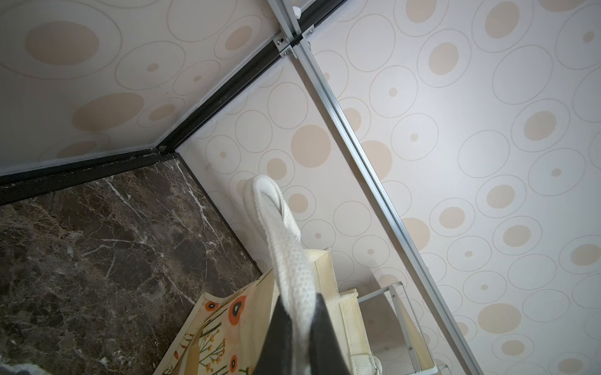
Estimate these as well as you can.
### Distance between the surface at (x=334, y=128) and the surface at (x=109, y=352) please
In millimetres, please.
556

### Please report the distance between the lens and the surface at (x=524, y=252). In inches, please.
21.1

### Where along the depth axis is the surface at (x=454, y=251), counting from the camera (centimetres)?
56.8

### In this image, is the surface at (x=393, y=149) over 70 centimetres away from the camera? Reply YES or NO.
NO.

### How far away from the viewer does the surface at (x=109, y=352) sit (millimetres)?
290

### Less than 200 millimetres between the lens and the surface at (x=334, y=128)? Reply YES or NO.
NO.

